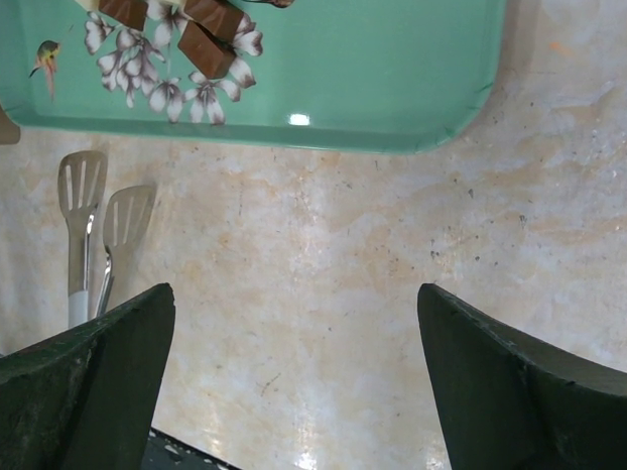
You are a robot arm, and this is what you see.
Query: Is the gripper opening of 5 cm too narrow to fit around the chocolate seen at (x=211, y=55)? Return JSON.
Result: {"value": false}
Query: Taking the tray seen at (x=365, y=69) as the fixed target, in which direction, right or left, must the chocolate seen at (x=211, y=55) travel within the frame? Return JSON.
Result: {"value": "right"}
